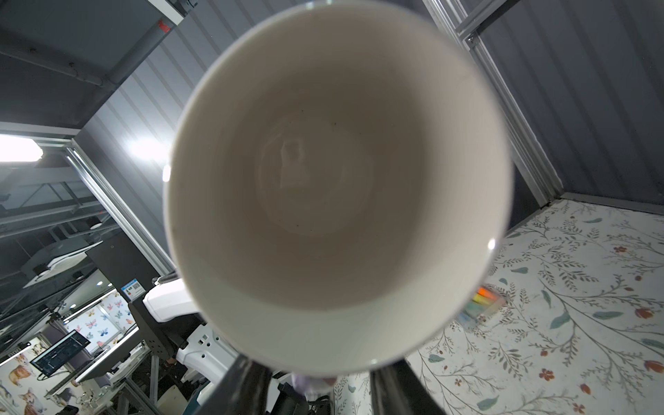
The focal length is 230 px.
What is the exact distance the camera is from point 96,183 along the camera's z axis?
2.239 feet

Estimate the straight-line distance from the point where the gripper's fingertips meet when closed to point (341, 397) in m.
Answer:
0.569

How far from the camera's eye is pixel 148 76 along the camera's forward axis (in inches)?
25.20

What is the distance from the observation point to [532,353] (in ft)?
1.201

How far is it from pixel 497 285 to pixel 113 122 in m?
1.058

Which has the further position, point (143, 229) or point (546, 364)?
point (143, 229)

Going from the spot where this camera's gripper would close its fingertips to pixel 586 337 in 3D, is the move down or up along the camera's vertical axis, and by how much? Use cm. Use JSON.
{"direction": "down", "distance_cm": 13.5}

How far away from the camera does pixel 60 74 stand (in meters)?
2.009

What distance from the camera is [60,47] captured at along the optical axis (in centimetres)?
206.5

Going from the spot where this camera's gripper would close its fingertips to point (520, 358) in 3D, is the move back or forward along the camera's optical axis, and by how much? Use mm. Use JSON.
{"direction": "forward", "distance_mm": 276}

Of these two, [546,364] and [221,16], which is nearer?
[546,364]

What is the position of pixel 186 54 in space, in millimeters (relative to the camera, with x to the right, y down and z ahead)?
(-358, -371, 625)

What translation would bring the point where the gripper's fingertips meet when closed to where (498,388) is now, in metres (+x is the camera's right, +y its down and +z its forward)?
(0.278, 0.219, 0.264)

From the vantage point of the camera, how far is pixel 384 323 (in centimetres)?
6.8

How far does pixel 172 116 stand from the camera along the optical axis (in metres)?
0.654

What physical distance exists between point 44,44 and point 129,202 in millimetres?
2629

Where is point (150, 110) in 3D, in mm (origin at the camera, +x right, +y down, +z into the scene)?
(-478, -242, 655)

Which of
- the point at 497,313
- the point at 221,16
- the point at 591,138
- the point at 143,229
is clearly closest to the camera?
the point at 497,313

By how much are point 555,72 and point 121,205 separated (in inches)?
44.17

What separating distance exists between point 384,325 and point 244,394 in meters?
0.041

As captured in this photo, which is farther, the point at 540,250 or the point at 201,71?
the point at 201,71

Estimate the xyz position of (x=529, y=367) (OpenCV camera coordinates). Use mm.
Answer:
(321, 237, 355)

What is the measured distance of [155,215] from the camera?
70.6 cm

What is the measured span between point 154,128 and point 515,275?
96.4 cm

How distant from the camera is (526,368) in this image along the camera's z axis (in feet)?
1.169

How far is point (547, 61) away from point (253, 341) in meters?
0.690

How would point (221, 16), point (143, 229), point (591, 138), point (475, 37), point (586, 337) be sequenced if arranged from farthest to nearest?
1. point (143, 229)
2. point (221, 16)
3. point (475, 37)
4. point (591, 138)
5. point (586, 337)
